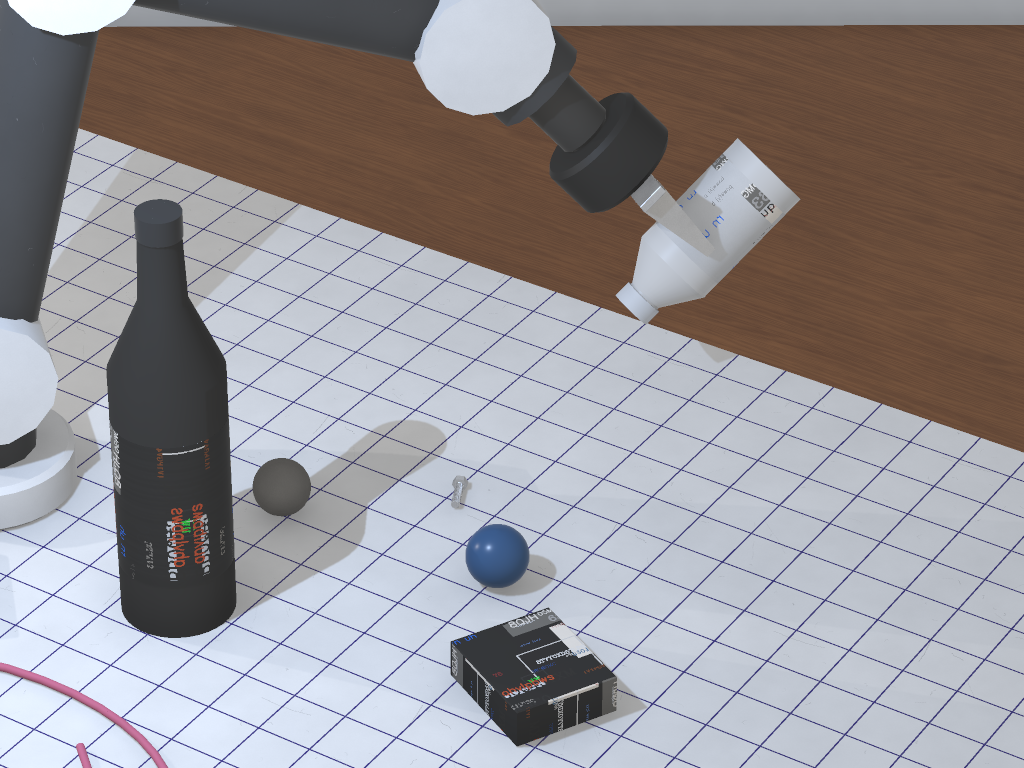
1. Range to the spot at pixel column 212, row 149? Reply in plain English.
It's roughly 448 cm from the lens.
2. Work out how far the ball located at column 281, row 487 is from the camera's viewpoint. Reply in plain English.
I'd say 254 cm.
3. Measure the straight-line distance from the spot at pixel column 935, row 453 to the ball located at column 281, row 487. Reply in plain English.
Best guess: 46 cm.
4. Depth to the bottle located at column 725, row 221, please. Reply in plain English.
The camera is 261 cm from the bottle located at column 725, row 221.
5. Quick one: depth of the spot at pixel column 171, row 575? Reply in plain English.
Maybe 242 cm.
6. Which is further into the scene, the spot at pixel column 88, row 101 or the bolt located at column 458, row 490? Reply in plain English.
The farther one is the spot at pixel column 88, row 101.
